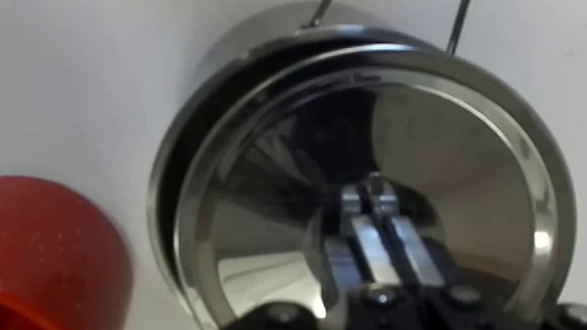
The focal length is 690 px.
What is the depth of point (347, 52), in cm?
16.9
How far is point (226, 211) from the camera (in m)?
0.181
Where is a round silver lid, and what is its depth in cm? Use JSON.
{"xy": [394, 112], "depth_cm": 17.4}
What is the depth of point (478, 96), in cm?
17.3
